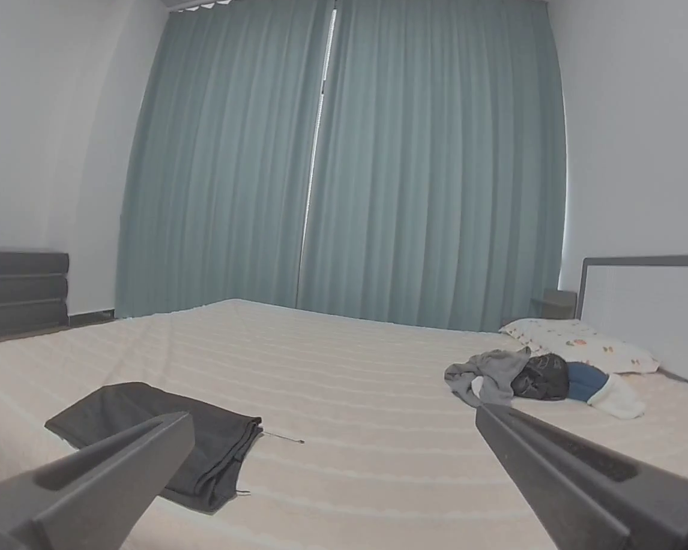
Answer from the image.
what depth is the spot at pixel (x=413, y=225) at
190.9 centimeters
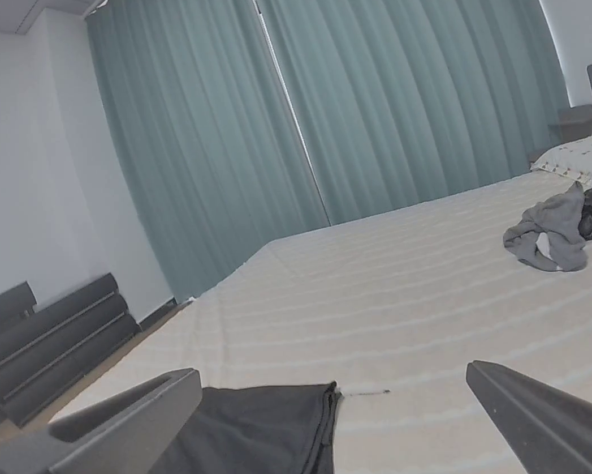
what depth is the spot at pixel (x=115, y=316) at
208.7 centimeters
